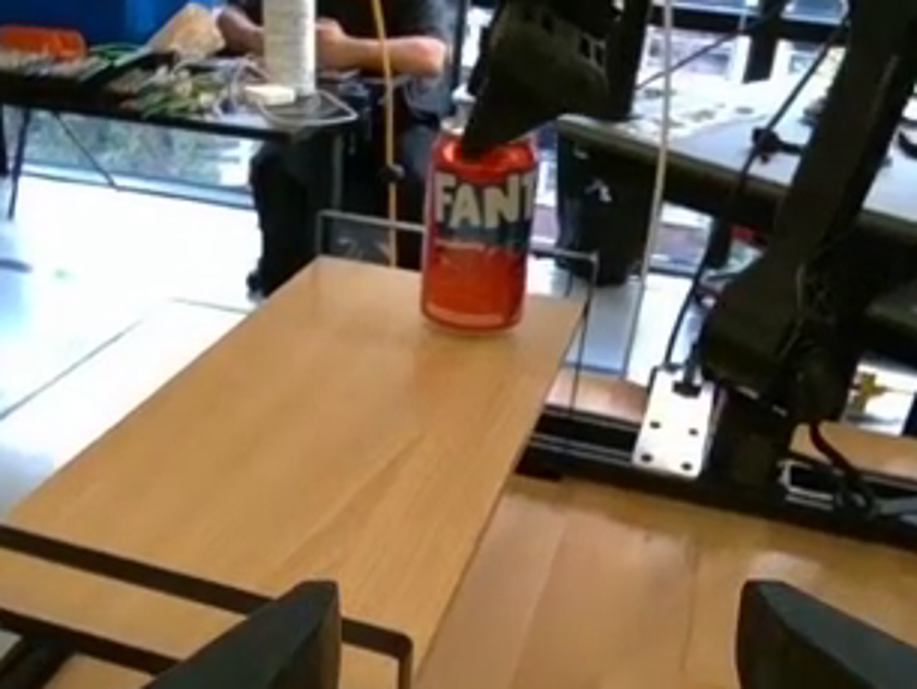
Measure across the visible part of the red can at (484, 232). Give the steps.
Physical size ≈ 6.1 cm
Edges: (427, 227), (528, 236)
Size in the image = sqrt((528 - 427)^2 + (236 - 227)^2) = 101 px
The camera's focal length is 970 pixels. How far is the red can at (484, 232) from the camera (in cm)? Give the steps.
Distance = focal length * physical size / size in the image = 970 * 6.1 / 101 = 58.6 cm
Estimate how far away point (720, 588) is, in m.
0.643
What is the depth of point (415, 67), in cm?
253.1
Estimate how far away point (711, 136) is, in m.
1.111
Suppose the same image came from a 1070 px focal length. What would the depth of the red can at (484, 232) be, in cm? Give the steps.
Distance = focal length * physical size / size in the image = 1070 * 6.1 / 101 = 64.6 cm
